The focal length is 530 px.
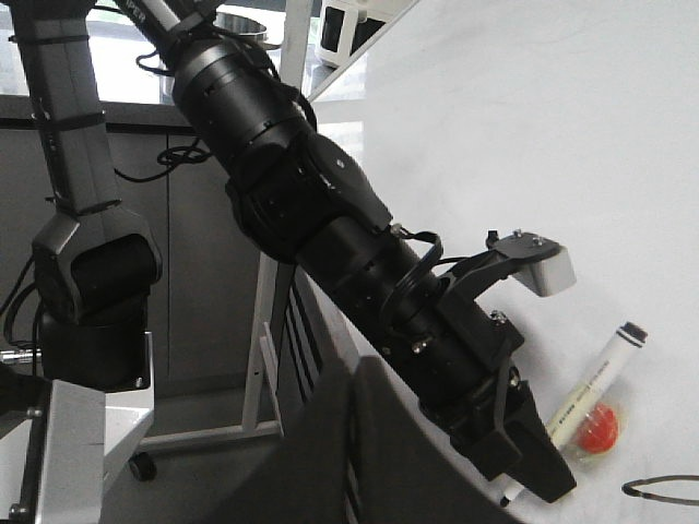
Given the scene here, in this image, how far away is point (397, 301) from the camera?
28.8cm

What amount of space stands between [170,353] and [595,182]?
1.258 meters

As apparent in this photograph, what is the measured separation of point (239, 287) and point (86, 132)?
0.922 m

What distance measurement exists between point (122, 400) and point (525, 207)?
1.399 feet

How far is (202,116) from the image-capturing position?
0.293m

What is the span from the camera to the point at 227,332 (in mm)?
1406

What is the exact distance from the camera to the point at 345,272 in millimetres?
293

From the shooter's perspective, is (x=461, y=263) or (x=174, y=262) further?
(x=174, y=262)

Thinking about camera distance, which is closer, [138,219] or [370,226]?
[370,226]

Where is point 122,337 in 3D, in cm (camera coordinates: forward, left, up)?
(50.5, 21.7, -8.2)

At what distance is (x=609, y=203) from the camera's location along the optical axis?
1.308 ft

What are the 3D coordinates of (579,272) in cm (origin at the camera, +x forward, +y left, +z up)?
(38.7, -16.2, -1.6)

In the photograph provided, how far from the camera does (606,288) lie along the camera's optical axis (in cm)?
36.8

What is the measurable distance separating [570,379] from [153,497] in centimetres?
127.9

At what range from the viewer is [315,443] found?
79 millimetres

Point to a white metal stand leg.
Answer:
(263, 360)

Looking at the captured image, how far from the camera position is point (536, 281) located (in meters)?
0.294

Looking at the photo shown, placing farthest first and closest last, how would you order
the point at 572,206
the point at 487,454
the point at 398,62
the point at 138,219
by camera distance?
the point at 398,62, the point at 138,219, the point at 572,206, the point at 487,454
